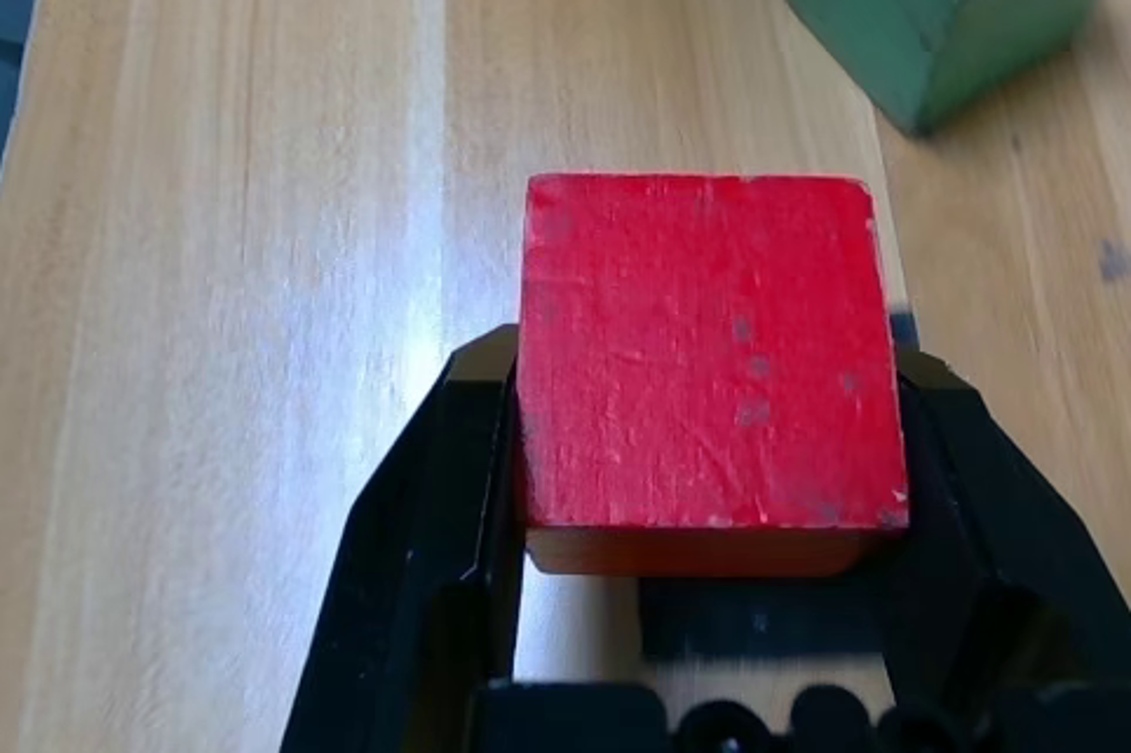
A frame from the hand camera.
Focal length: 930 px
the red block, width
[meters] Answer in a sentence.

It measures about 0.044 metres.

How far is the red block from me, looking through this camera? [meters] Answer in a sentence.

It's about 0.110 metres away.

